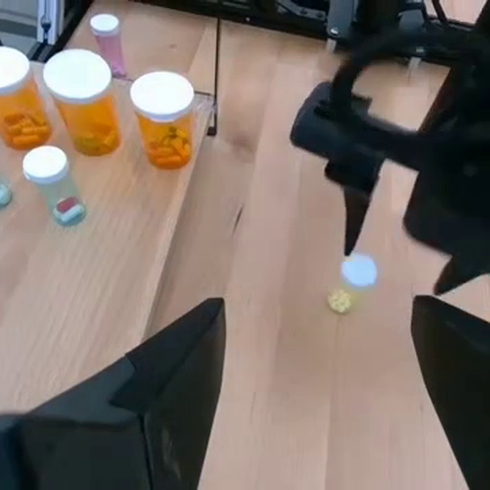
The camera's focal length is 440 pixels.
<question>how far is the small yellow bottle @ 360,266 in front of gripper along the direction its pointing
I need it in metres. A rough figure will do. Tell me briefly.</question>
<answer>The gripper's remaining advance to be level with the small yellow bottle @ 360,266 is 0.20 m.</answer>
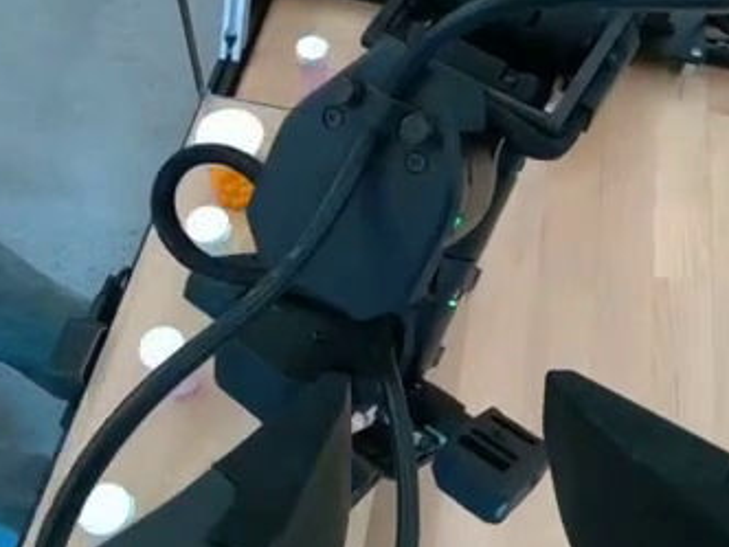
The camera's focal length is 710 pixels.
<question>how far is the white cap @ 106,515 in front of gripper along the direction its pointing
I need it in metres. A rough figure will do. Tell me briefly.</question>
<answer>The gripper's remaining advance to be level with the white cap @ 106,515 is 0.21 m.</answer>
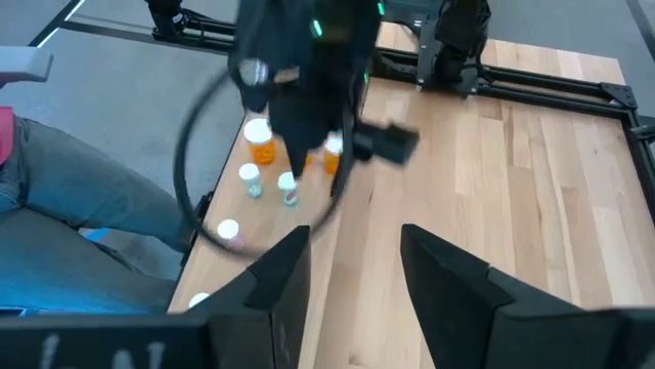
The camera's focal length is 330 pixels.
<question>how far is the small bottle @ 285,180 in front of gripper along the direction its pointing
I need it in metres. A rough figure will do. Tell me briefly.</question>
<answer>The gripper's remaining advance to be level with the small bottle @ 285,180 is 0.33 m.</answer>
